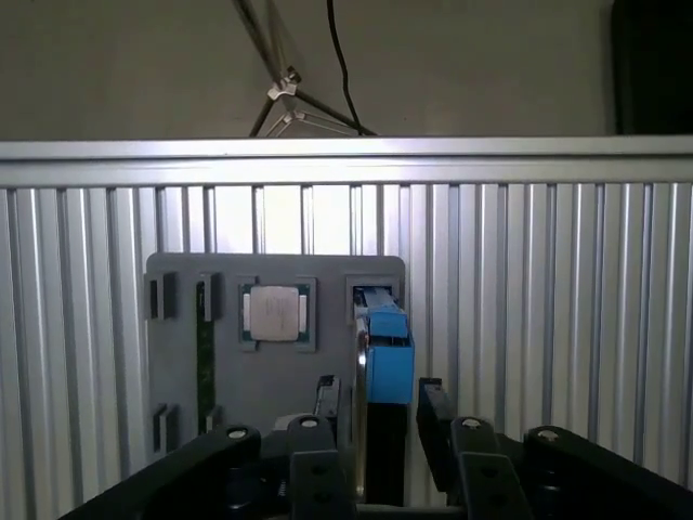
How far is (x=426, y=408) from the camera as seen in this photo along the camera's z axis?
5.72 inches

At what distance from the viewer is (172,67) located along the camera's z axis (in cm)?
112.0

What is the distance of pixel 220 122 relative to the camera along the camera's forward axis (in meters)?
1.119

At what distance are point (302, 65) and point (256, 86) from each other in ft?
0.435

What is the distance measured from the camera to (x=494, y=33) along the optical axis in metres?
1.110

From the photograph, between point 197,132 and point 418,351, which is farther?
point 197,132

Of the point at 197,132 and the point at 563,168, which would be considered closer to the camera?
the point at 563,168

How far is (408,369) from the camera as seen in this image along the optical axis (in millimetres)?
193

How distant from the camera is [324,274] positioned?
337mm

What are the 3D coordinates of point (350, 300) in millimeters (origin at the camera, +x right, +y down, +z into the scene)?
(4, 27, 332)

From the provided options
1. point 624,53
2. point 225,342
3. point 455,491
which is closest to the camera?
point 455,491

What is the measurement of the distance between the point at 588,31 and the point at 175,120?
1.111m

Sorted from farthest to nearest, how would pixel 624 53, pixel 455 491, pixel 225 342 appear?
pixel 624 53, pixel 225 342, pixel 455 491

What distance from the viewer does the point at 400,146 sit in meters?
0.340

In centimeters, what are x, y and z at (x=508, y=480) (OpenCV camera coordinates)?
(3.5, 4.6, 9.1)

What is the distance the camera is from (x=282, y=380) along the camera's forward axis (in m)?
0.342

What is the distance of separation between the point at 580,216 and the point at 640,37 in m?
1.011

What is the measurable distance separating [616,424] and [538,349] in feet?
0.305

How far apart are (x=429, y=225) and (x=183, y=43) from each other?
1.070 meters

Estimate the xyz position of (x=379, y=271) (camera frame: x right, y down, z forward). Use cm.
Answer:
(2.7, 0.4, 33.6)

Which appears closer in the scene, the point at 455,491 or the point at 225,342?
the point at 455,491

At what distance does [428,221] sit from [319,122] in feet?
2.470

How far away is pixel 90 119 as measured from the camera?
1129mm
